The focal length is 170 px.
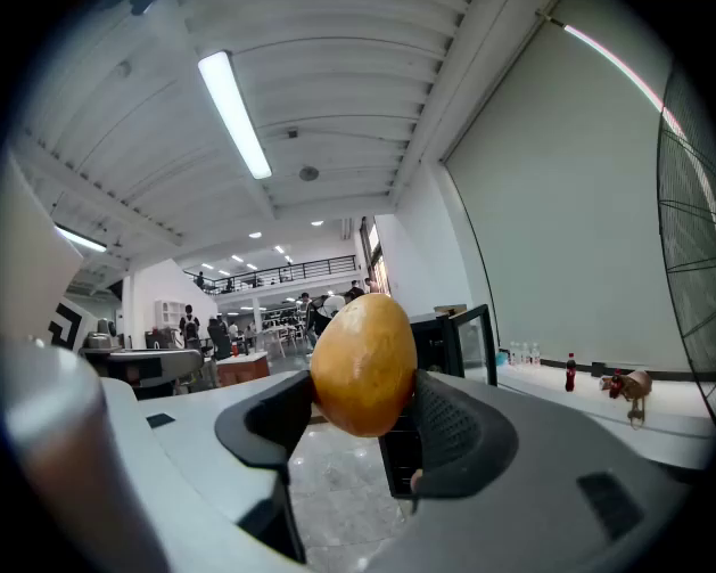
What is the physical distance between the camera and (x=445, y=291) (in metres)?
1.93

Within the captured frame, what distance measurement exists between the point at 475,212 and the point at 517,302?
100.2cm

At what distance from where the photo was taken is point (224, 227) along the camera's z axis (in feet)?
8.48

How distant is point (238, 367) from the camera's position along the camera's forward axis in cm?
196.6

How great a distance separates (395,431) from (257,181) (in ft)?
9.32

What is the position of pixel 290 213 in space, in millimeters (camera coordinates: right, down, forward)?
(-1132, -1228, 2674)

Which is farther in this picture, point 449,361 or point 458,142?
point 458,142

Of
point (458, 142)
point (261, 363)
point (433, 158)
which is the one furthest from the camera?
point (261, 363)

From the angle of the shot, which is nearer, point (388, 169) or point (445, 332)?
point (445, 332)

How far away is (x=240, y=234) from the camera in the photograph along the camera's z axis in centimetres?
261.7

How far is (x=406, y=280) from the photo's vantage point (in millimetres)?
3060

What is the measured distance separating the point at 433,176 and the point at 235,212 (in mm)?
3058

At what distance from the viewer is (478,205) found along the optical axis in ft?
4.81

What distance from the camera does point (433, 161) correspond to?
5.833 feet

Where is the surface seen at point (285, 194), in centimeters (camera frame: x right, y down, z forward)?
(-113.3, -143.3, 238.1)

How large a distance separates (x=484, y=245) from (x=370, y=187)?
6.682 feet

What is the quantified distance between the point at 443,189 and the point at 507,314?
1.50 metres

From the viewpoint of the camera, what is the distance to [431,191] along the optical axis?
1.83 m

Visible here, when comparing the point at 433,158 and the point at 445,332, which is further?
the point at 433,158

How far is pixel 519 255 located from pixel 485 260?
400 millimetres

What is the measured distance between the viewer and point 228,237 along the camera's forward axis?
2602mm

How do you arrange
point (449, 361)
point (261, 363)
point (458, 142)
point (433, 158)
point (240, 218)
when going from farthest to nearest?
point (240, 218) > point (261, 363) > point (433, 158) > point (458, 142) > point (449, 361)

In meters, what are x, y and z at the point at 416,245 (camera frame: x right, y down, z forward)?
(0.881, -0.624, 2.503)
